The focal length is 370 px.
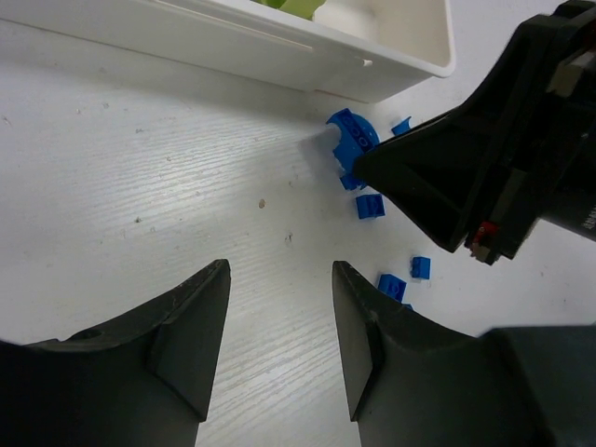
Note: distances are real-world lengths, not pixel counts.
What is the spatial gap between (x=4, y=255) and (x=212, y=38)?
141mm

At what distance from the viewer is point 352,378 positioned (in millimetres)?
105

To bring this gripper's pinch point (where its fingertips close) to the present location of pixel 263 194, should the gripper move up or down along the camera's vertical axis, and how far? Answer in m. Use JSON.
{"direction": "up", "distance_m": 0.037}

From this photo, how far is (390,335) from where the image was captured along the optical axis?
0.073m

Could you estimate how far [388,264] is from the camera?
0.259 meters

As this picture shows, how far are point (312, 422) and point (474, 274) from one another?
178 mm

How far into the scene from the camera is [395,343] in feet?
0.216

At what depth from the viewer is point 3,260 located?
0.523ft

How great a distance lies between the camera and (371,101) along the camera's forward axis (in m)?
0.265

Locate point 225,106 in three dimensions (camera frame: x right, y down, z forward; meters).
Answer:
(-0.045, -0.073, 0.218)

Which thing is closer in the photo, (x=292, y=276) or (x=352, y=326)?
(x=352, y=326)

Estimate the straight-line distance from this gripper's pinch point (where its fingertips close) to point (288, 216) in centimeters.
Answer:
8.2

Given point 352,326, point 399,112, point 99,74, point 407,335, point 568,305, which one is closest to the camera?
point 407,335

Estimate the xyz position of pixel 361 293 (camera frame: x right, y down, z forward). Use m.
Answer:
(0.018, 0.019, 0.105)

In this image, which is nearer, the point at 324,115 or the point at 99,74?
the point at 99,74

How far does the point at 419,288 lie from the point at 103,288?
20.7 cm

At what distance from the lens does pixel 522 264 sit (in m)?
0.332

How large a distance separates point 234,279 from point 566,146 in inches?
6.41

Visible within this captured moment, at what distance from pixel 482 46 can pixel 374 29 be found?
142 mm

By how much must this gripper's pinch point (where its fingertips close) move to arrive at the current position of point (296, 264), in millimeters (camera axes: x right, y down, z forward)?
(4, 6, 76)

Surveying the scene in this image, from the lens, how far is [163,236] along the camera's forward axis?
0.192 meters

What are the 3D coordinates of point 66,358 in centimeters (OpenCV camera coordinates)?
(-2.8, 1.6, 4.4)

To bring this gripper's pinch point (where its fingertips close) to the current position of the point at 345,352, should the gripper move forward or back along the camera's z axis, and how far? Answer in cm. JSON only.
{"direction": "back", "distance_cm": 3.3}

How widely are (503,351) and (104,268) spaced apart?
18.2cm

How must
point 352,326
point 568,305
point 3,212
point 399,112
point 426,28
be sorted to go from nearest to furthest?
point 352,326
point 3,212
point 426,28
point 399,112
point 568,305

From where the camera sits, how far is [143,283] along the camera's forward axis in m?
0.184

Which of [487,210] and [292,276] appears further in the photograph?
[292,276]
